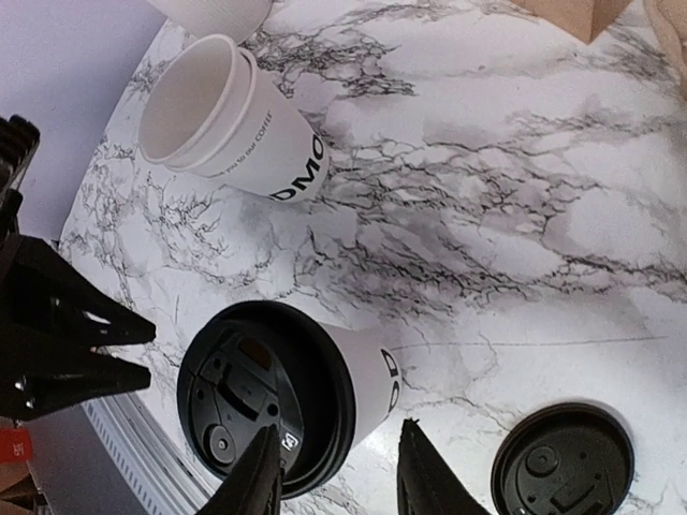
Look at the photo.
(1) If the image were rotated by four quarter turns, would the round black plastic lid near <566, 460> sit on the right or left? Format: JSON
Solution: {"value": "right"}
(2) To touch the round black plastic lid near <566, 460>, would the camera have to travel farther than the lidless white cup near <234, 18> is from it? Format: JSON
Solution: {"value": "no"}
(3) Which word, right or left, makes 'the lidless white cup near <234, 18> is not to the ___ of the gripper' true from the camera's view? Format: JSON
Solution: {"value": "right"}
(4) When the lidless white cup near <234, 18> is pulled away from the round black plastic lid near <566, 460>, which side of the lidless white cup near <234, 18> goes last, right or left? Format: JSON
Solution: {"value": "right"}
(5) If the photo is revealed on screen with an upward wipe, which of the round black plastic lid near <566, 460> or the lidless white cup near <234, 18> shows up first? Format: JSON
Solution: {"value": "the round black plastic lid"}
